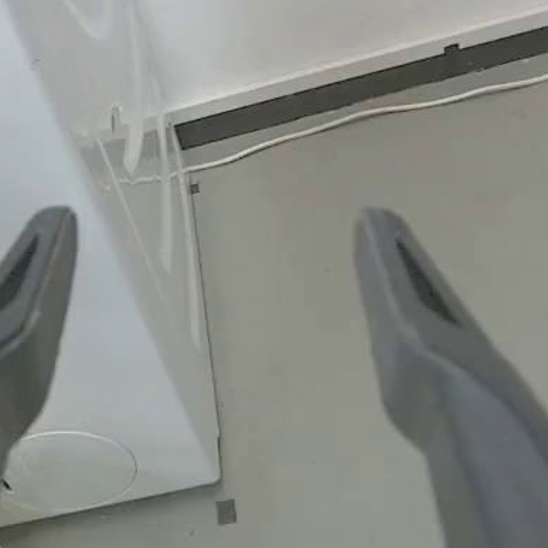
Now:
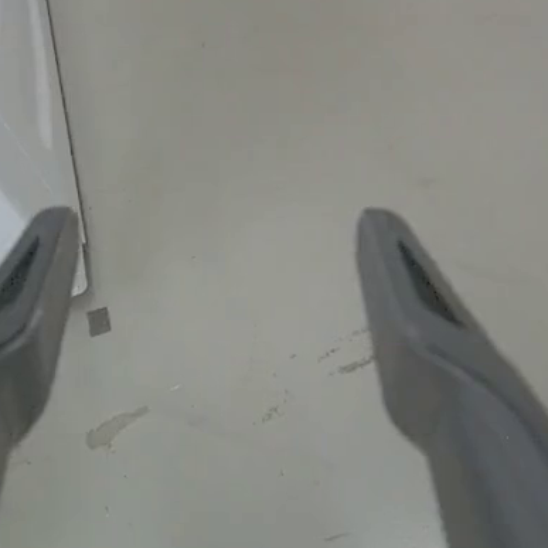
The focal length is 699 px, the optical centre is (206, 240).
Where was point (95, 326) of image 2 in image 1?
[222, 516]
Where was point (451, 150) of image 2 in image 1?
out of view
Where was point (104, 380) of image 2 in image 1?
out of view
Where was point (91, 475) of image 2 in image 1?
out of view
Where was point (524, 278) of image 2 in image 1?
out of view
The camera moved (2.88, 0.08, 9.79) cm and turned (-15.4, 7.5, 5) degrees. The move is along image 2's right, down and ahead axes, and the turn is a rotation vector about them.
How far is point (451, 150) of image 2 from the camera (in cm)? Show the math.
In image 1: out of view, so can't triangulate
Estimated depth ≈ 56.9 cm
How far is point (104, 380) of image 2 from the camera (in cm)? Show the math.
In image 1: out of view, so can't triangulate
Estimated depth ≈ 52.6 cm
